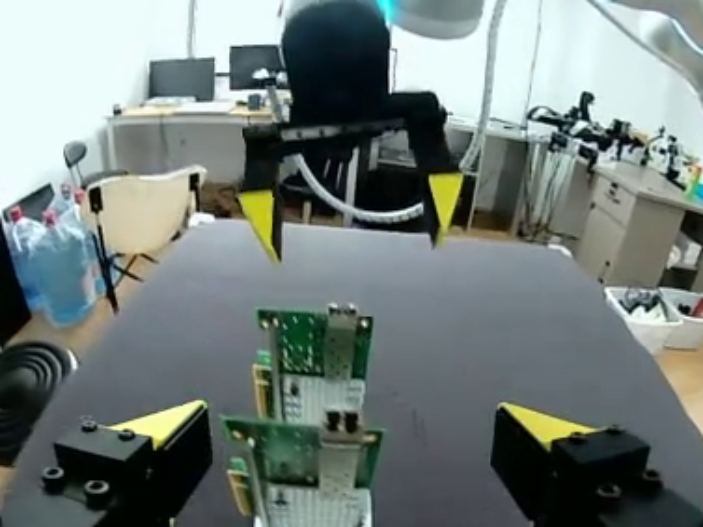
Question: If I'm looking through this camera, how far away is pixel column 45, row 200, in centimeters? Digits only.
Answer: 177.7

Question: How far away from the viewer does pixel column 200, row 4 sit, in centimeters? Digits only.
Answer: 253.7

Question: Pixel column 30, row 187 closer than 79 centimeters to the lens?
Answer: no

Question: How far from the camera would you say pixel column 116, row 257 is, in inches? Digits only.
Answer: 53.4

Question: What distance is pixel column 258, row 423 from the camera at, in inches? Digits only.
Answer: 5.6

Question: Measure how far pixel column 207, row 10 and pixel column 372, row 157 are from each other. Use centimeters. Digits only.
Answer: 189.0

